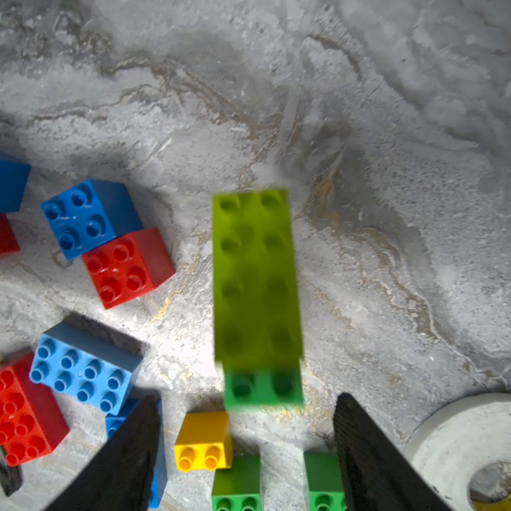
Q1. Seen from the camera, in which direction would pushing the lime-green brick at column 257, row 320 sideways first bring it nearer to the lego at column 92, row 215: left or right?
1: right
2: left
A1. 2

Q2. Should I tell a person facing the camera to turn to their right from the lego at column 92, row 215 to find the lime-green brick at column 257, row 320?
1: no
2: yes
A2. 1

